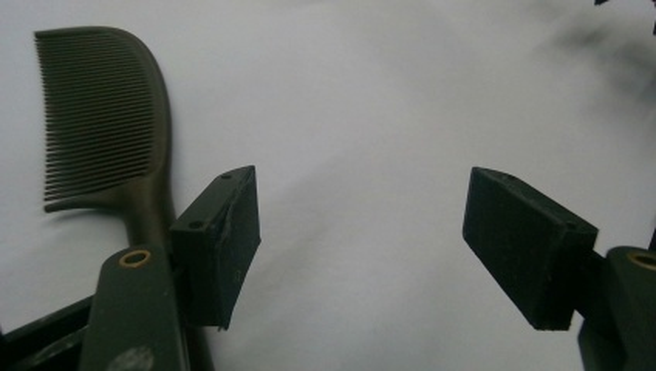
Range to the narrow handle at x=152, y=214?
a. 257 millimeters
b. 136 millimeters
c. 914 millimeters
d. 485 millimeters
b. 136 millimeters

Is the point at x=58, y=34 or is the point at x=438, y=87 the farther one from the camera?
a. the point at x=58, y=34
b. the point at x=438, y=87
b. the point at x=438, y=87

how far apart the narrow handle at x=152, y=214 and the point at x=333, y=249
a. 80 millimeters
b. 162 millimeters
a. 80 millimeters

What's the z-distance of the point at x=328, y=251 from the camera?
a. 658 millimeters
b. 160 millimeters
c. 324 millimeters
d. 79 millimeters
b. 160 millimeters

Length of the straight line joining the point at x=438, y=87 and the point at x=430, y=350?
a. 172 millimeters
b. 369 millimeters
a. 172 millimeters

Where along the depth axis is the point at x=430, y=350, counting from the camera?
a. 270 millimeters
b. 152 millimeters
b. 152 millimeters

